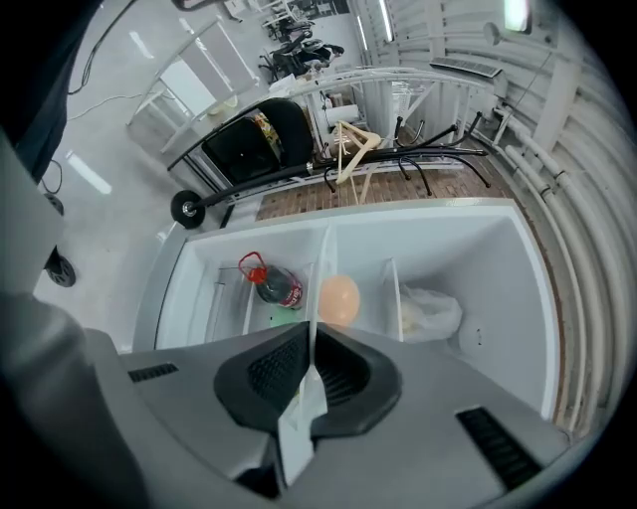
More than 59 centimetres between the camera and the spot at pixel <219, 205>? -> Yes.
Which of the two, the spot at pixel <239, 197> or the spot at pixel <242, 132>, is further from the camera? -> The spot at pixel <239, 197>.
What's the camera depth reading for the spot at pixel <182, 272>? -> Roughly 32.7 centimetres.
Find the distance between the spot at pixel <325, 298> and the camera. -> Roughly 13.0 centimetres.
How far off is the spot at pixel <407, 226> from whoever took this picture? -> Roughly 23.1 centimetres.
